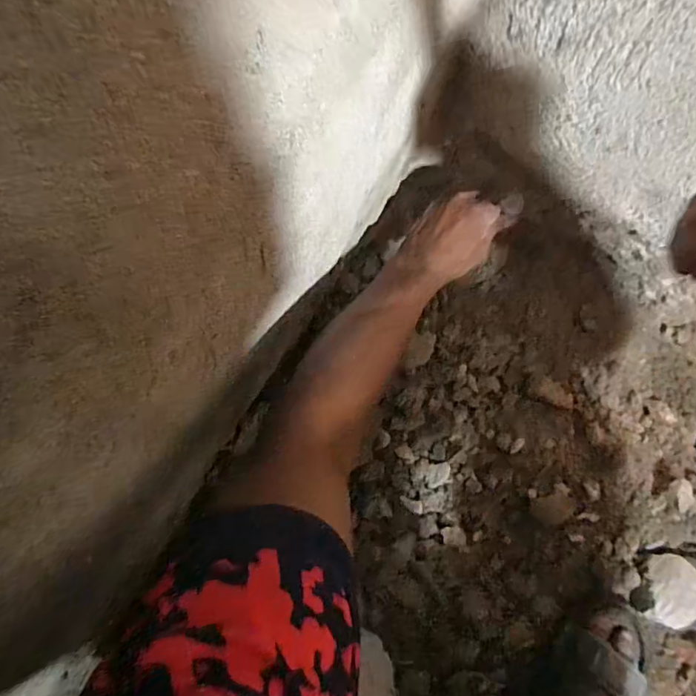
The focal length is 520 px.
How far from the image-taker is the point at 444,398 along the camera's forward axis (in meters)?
0.628

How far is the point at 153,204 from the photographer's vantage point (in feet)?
0.475

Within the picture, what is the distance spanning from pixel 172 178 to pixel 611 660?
2.161 ft

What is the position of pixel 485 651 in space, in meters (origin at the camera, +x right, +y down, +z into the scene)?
(0.158, 0.348, 0.581)

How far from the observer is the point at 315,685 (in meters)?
0.196

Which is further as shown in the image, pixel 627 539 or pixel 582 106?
pixel 627 539

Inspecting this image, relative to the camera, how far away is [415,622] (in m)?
0.591

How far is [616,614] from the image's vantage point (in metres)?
0.585

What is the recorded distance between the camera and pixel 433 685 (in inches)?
22.54

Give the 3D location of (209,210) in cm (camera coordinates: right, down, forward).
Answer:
(-4.7, -4.6, 17.8)

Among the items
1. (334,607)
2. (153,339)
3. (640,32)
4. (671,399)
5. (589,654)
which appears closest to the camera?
(153,339)

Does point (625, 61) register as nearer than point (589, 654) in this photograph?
Yes

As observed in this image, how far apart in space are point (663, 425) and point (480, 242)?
0.367m

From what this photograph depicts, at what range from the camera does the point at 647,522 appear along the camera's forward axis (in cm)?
60.6

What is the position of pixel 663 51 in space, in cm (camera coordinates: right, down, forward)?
(20.0, -18.7, 34.7)

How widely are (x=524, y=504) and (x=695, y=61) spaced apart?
1.506ft

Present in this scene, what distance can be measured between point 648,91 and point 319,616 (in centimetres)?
39.9

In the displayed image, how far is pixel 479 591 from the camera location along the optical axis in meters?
0.601

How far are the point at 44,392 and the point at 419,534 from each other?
1.763 feet

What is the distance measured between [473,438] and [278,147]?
496mm

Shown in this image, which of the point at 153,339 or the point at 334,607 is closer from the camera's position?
the point at 153,339

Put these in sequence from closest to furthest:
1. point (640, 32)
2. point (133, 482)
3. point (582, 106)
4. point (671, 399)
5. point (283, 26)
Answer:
point (283, 26) < point (133, 482) < point (640, 32) < point (582, 106) < point (671, 399)

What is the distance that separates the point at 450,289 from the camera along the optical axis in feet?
2.063
